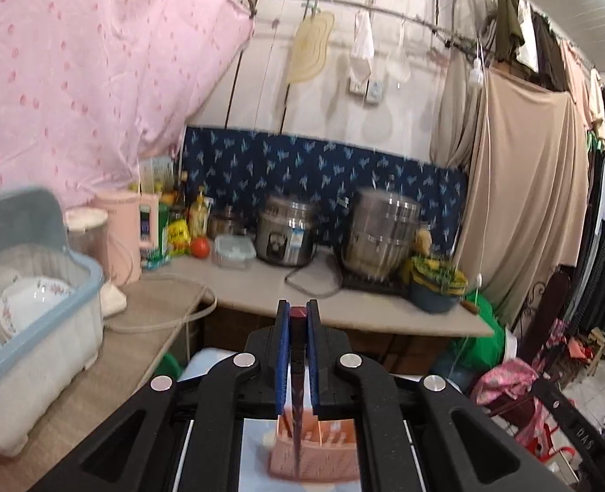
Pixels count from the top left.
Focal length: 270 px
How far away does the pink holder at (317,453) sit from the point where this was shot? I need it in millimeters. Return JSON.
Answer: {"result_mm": 281}
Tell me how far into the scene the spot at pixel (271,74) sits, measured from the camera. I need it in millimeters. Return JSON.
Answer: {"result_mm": 1159}
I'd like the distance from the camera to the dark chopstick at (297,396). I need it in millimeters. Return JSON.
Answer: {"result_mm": 114}
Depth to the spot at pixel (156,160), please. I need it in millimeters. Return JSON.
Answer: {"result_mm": 1014}
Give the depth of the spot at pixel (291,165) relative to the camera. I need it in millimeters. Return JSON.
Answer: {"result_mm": 1206}
